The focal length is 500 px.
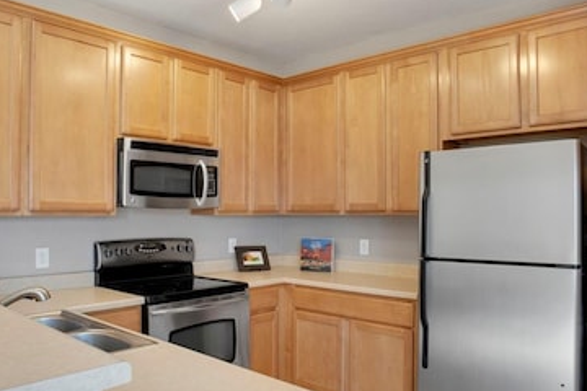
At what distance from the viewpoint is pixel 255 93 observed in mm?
3697

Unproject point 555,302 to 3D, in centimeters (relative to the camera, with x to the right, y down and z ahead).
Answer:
(112, 46, 216)

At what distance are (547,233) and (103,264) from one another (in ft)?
7.92

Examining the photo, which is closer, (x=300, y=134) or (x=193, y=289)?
(x=193, y=289)

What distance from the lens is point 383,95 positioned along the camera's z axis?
131 inches

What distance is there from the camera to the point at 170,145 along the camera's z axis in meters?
3.09

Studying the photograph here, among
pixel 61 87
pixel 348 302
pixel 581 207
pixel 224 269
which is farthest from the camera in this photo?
pixel 224 269

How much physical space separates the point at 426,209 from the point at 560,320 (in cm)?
78

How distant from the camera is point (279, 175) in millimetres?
3829

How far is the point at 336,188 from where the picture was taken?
11.6 ft

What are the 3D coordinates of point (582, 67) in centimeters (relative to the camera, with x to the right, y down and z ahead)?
(144, -63, 262)

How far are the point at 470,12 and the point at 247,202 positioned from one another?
1899mm

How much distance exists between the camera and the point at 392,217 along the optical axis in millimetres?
3591

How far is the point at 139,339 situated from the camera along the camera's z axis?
5.21 feet

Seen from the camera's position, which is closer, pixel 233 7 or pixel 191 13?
pixel 233 7

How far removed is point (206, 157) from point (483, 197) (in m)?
1.75

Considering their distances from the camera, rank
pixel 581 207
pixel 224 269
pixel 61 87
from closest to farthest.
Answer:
pixel 581 207 → pixel 61 87 → pixel 224 269

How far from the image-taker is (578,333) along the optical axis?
2121 mm

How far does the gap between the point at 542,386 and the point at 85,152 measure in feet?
8.27

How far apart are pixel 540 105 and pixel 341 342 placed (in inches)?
69.6

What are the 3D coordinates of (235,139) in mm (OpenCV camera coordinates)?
(-416, -390, 3546)

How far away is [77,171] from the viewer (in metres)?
2.66
